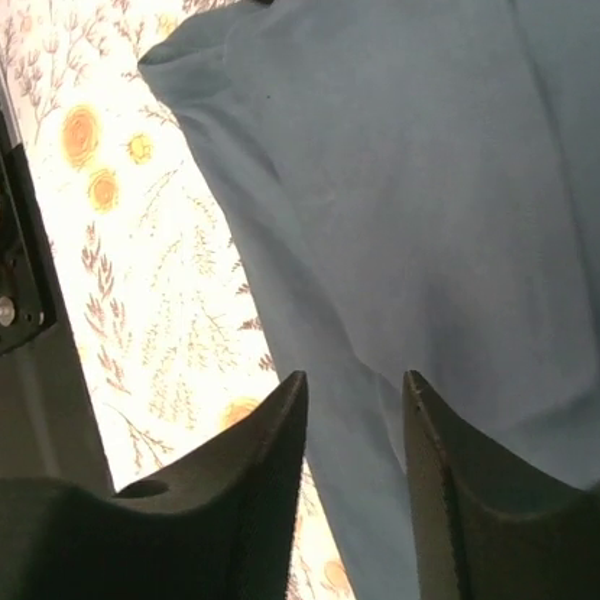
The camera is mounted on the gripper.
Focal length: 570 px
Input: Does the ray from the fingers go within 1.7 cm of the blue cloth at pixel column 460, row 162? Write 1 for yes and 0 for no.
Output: 0
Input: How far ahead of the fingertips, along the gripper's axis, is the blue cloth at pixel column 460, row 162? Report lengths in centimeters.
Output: 10.6 cm
